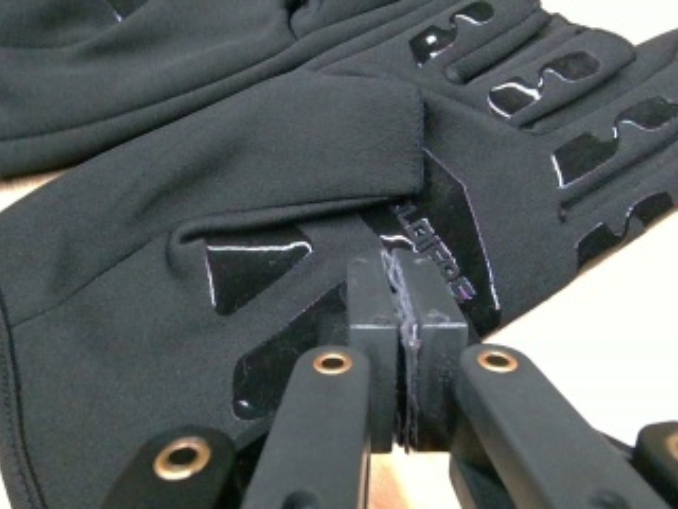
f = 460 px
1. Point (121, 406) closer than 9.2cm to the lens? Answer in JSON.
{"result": false}
